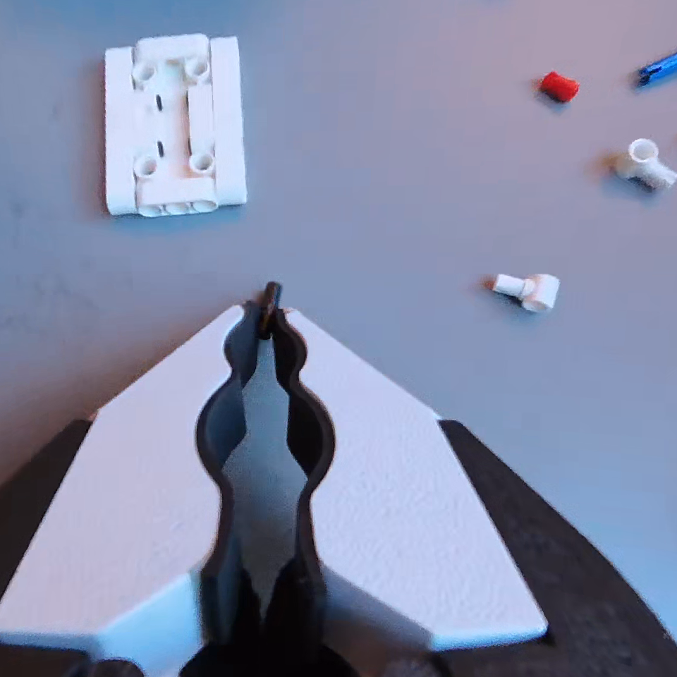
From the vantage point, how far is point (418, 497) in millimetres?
82

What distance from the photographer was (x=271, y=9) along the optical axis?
0.189m

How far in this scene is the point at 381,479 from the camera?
0.084 m

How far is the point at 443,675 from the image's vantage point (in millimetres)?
60

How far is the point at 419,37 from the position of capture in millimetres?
189

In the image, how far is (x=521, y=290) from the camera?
0.527ft

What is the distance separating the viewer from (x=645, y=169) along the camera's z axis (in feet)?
0.567

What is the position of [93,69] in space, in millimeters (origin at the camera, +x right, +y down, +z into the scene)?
(-79, -85, 179)

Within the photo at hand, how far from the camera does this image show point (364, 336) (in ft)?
0.525

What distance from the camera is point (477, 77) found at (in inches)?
7.34
